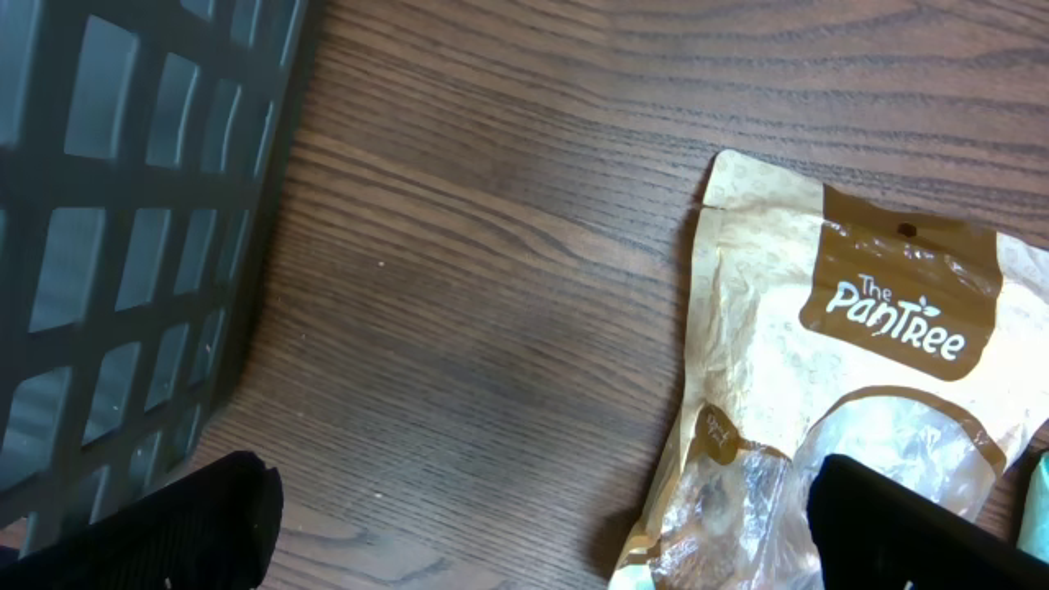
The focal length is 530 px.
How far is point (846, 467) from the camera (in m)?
0.085
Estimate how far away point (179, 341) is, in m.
0.162
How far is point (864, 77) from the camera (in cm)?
20.9
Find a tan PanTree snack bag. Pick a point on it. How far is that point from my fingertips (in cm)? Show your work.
Where the fingertips would meet: pixel (520, 485), depth ≈ 9.5 cm
Tan PanTree snack bag: pixel (869, 336), depth ≈ 19.5 cm
Forward = object depth − fingertip depth = 19.5 − 9.5 = 10.0 cm
Right of the fingertips ≈ 12.8 cm
Down from the fingertips ≈ -1.9 cm
Straight-line distance = √(forward² + right² + down²) = √(10.0² + 12.8² + (-1.9)²) = 16.4 cm
